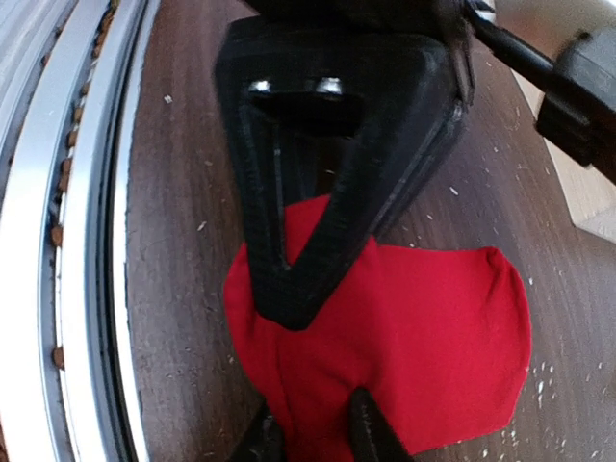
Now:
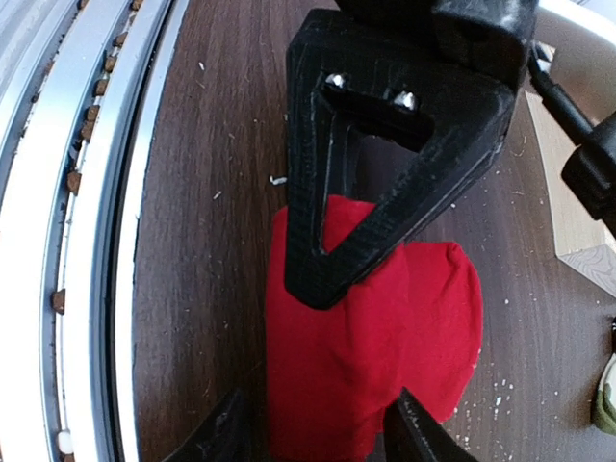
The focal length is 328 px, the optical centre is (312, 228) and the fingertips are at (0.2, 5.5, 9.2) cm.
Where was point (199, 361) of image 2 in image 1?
[208, 400]
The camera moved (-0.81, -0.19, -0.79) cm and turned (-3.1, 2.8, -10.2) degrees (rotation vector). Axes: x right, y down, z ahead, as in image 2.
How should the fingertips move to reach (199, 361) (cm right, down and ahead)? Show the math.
Match in image 1: (208, 400)
Lens distortion: too large to triangulate
Estimated depth ≈ 9.9 cm
Right of the camera ≈ -3.8 cm
Down from the camera ≈ 4.4 cm
From the fingertips = (right, down, depth) - fingertips = (-3.8, 4.4, 9.9) - (0.2, 5.5, 9.2) = (-4.0, -1.1, 0.7) cm
Would the fingertips close on that exact spot? maybe
